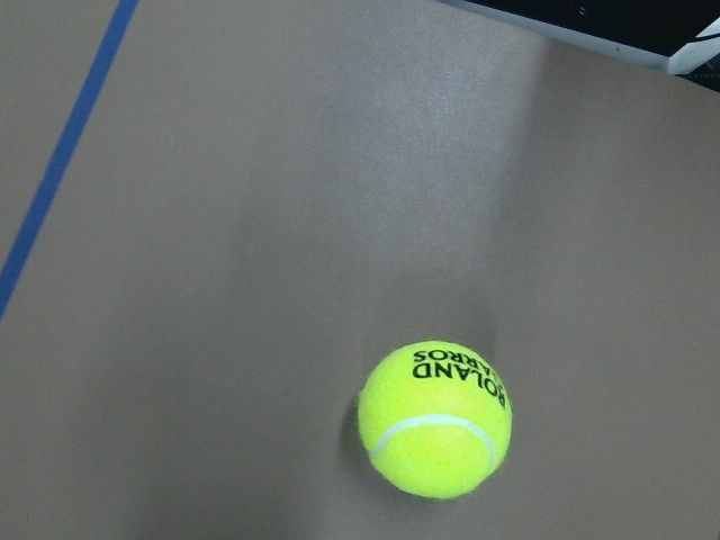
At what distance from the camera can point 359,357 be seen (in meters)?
0.279

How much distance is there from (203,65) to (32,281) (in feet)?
0.492

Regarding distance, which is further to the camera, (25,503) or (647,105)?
(647,105)

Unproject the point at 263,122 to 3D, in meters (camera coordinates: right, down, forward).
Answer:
(-0.054, -0.082, 0.292)

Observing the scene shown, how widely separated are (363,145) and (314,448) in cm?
16.7

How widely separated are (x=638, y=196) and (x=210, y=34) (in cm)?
26.3

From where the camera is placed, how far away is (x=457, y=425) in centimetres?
21.7

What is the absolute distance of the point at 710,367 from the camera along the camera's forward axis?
11.39 inches

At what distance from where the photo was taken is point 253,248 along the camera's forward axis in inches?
11.16

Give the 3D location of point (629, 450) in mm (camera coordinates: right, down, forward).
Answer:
(146, 99, 281)

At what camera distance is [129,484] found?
26.4 cm

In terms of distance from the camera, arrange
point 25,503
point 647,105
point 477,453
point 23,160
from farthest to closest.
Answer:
1. point 647,105
2. point 23,160
3. point 25,503
4. point 477,453

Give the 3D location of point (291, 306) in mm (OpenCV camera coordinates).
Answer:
(-37, 21, 281)

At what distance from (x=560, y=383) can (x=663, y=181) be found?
133mm

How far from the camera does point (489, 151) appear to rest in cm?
29.8

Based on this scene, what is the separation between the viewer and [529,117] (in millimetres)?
301

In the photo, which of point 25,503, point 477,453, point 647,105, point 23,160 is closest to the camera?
point 477,453

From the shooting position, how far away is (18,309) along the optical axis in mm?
272

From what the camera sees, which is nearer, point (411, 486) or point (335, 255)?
point (411, 486)

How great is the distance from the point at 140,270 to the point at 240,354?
7.1cm

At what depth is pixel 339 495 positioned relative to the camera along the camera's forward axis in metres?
0.270

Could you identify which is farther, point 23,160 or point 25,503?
point 23,160

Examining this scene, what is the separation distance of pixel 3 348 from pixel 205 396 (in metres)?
0.108
